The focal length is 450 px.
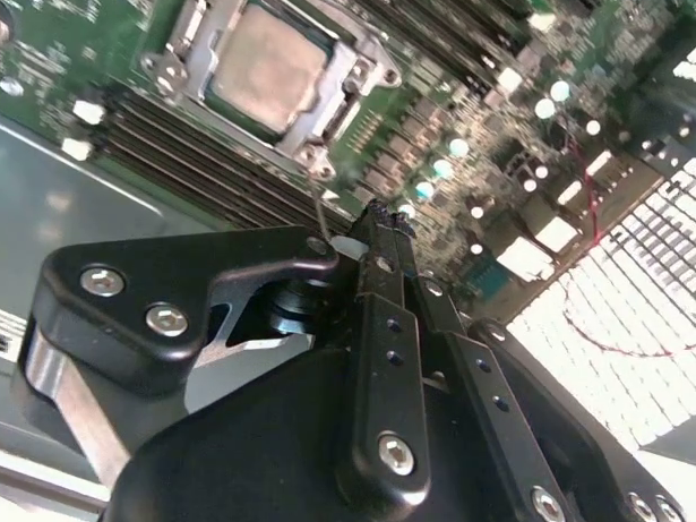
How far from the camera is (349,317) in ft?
0.33

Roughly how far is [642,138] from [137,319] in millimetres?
227

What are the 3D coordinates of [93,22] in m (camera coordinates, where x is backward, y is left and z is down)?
(-0.194, 0.111, -0.104)

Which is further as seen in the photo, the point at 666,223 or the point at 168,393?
the point at 666,223

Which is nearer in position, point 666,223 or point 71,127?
point 666,223

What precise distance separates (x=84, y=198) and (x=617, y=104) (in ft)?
0.84

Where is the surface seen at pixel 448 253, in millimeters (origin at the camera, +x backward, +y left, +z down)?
(-252, -56, -4)

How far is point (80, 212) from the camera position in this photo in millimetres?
209

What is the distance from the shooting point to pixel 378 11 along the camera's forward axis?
18.7 cm

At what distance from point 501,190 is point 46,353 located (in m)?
0.21

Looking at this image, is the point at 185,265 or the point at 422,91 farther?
the point at 422,91

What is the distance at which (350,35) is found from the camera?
192 mm

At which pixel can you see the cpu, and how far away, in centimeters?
(267, 67), 19.5 centimeters

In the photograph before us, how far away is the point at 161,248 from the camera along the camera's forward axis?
3.28 inches

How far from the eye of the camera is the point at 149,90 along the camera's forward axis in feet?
0.68

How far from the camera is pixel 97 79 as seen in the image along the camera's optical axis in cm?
20.7

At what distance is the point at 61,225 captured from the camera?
8.16 inches

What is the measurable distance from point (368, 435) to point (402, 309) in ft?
0.13
